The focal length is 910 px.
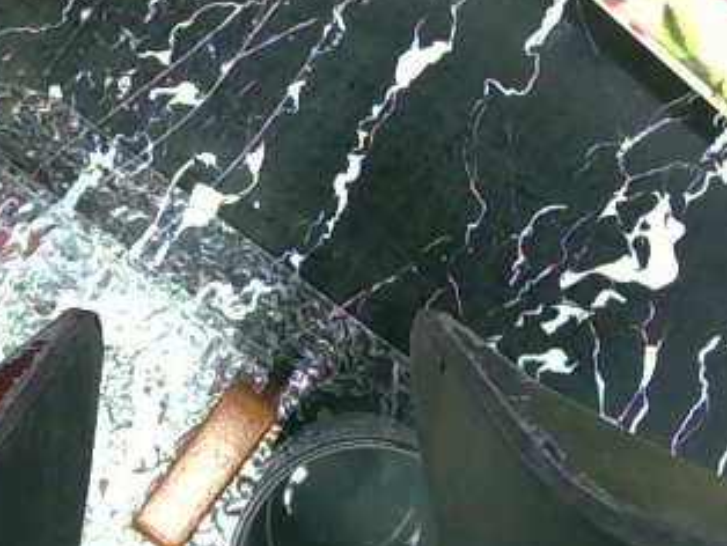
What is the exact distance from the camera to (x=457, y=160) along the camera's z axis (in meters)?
0.386

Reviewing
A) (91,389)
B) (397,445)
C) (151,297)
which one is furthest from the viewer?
(151,297)

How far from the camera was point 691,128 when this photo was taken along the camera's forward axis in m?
0.393

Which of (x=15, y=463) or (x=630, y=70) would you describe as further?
(x=630, y=70)

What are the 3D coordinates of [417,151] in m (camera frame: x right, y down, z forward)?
(0.022, -0.052, 0.385)

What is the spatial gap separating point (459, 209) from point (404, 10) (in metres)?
0.088

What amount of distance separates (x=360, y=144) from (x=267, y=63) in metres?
0.053

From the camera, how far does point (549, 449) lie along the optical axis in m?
0.092

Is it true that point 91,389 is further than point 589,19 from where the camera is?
No

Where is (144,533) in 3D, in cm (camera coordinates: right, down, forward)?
(-7.2, 8.5, 29.5)

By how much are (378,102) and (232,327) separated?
11.3cm

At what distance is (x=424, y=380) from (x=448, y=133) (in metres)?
0.256

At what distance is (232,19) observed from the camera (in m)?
0.380

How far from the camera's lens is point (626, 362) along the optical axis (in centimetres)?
38.9

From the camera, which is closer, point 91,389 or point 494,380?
point 494,380

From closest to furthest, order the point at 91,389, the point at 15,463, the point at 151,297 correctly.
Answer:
the point at 15,463 → the point at 91,389 → the point at 151,297

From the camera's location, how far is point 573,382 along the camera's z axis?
1.270 ft

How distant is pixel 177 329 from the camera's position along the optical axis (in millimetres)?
375

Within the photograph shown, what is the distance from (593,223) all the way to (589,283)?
0.083 ft

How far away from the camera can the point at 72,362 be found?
0.122m

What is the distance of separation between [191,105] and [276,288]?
8.6cm

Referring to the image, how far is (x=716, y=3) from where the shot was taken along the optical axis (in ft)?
1.283

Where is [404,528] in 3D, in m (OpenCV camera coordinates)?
(0.015, 0.101, 0.368)
